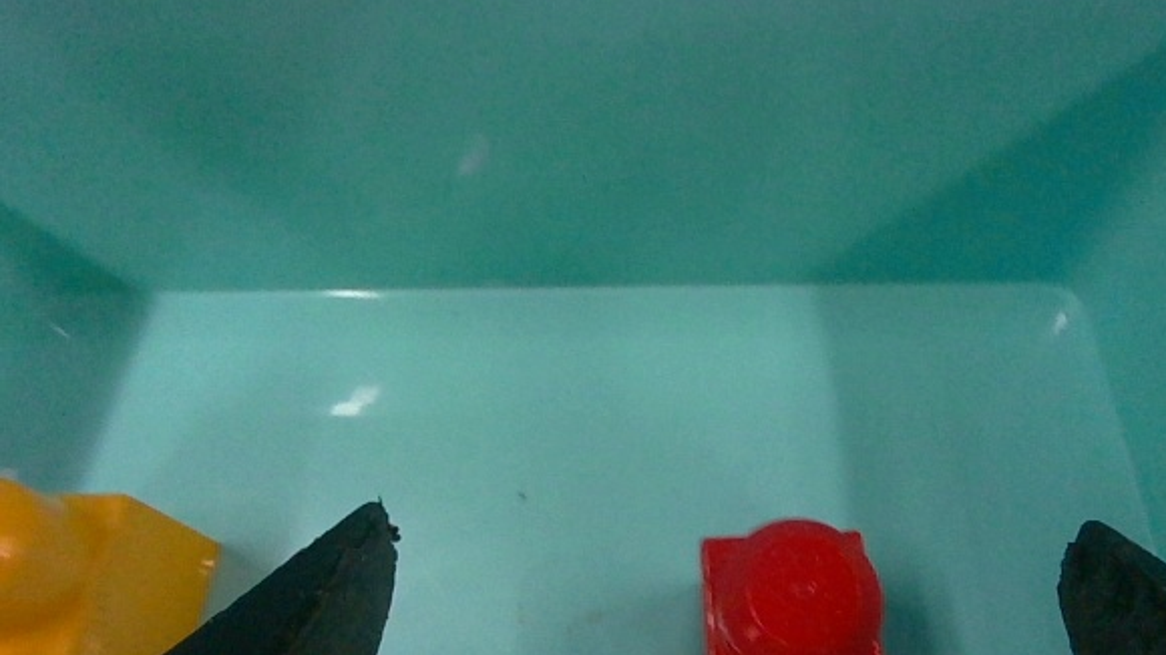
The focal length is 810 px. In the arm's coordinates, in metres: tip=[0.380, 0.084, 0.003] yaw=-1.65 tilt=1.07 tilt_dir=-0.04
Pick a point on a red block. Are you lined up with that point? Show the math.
Red block: pixel (795, 621)
Spot straight below the gripper: (727, 597)
Error right in the image ≈ 0.010 m
Error up in the image ≈ -0.004 m
Image right, in the arm's axes = (cos(yaw), sin(yaw)) = (cos(-1.65), sin(-1.65)) = (-0.079, -0.997)
Image up, in the arm's axes = (-sin(yaw), cos(yaw)) = (0.997, -0.079)
Move = error right * image right + error up * image up = 0.010 * (-0.079, -0.997) + (-0.004) * (0.997, -0.079) = (-0.005, -0.010) m
Target = tip + move = (0.380, 0.084) + (-0.005, -0.010) = (0.375, 0.074) m
Distance to move = sqrt((-0.005)^2 + (-0.010)^2) = 0.011 m
Lined up (within 0.02 m)? 0.011 < 0.02, so yes
